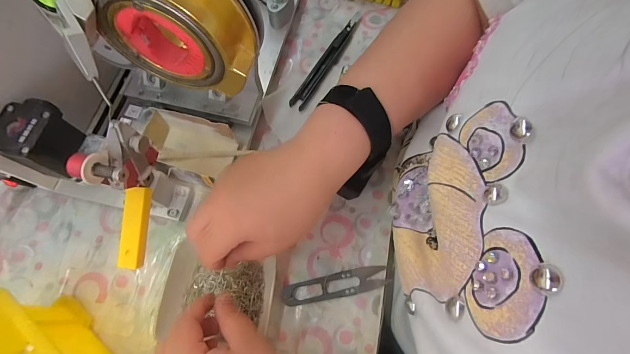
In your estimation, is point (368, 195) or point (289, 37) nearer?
point (368, 195)

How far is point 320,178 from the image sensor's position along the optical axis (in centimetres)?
23.0

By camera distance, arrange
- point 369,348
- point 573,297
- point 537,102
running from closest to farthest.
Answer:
point 573,297
point 537,102
point 369,348

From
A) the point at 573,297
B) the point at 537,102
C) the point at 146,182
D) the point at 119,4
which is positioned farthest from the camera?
the point at 146,182

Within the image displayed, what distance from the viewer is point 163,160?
30.7 centimetres

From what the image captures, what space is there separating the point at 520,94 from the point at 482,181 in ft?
0.194

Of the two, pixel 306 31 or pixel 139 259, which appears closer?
pixel 139 259

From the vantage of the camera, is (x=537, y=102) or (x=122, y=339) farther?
(x=122, y=339)

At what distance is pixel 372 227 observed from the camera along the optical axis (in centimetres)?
32.1

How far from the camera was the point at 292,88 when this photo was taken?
14.61 inches

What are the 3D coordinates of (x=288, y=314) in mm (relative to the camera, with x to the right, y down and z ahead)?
(-25, 127, 291)

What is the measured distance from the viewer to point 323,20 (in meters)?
0.408

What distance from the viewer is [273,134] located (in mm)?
353

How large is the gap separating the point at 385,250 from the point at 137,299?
242 millimetres

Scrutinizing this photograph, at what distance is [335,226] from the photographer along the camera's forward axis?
0.324 m

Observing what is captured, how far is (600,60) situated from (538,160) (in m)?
0.055

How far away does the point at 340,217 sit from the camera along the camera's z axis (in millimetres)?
327

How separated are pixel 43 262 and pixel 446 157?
38.5 cm

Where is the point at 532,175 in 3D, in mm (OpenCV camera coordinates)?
(124, -1, 179)

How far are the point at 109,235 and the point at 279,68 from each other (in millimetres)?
259

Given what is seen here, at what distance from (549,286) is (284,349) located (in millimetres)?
217

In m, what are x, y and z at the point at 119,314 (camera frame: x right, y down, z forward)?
(-0.182, 0.128, 0.294)

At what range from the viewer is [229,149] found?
31.7 cm
